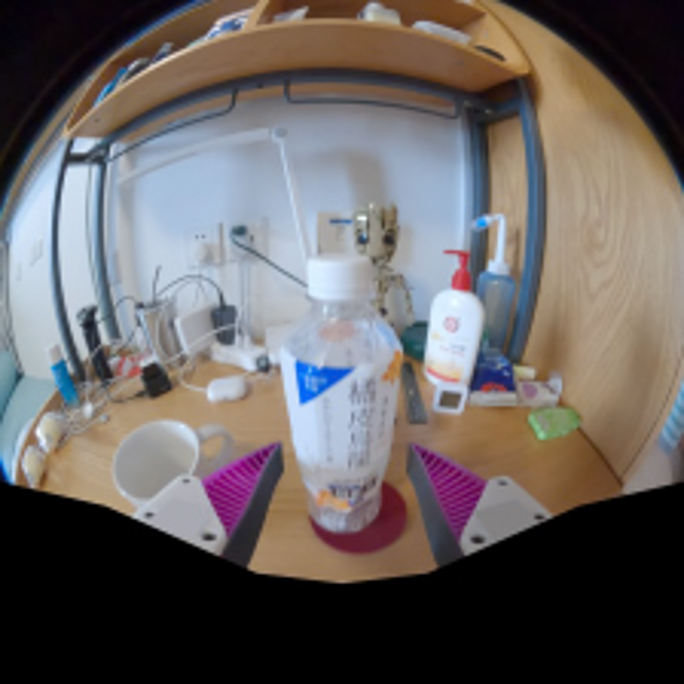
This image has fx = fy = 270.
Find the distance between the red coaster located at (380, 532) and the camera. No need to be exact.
Judging by eye, the red coaster located at (380, 532) is 18 cm from the camera.
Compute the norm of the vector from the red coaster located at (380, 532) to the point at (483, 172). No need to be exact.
The real-world distance between the red coaster located at (380, 532) and the point at (483, 172) is approximately 60 cm.
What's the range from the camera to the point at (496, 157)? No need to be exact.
The camera is separated from the point at (496, 157) by 37 cm.
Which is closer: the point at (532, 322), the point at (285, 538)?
Between the point at (532, 322) and the point at (285, 538), the one closer to the camera is the point at (285, 538).
